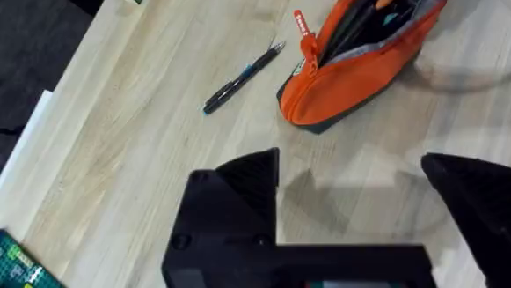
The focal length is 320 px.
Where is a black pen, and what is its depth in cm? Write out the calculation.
Pixel: (244, 77)
Endpoints: (203, 112), (284, 41)
Apparent span = sqrt((284 - 203)^2 + (112 - 41)^2) = 108 px
True span: about 14.6 cm
Depth = focal length * true span / apparent span = 320 * 14.6 / 108 = 43.3 cm
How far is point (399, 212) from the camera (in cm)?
35.6
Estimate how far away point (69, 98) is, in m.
0.502
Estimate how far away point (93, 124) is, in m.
0.479
